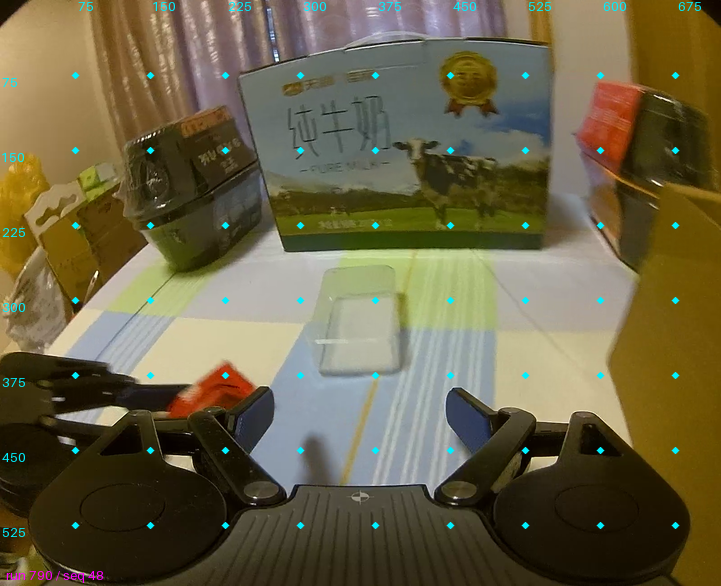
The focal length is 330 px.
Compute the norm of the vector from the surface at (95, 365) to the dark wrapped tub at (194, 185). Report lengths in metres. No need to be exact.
0.21 m
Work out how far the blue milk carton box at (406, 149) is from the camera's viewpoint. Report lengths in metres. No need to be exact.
0.26 m
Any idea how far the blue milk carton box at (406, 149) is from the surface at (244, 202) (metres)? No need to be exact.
0.23 m
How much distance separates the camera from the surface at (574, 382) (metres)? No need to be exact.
0.18 m
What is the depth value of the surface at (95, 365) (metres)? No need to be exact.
0.17 m
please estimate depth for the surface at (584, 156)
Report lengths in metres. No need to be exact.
0.29 m
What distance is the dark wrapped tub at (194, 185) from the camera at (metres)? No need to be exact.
0.30 m
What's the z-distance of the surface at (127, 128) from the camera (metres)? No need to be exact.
1.22 m
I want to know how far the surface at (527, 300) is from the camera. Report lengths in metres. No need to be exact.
0.24 m
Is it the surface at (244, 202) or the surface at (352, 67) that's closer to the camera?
the surface at (352, 67)
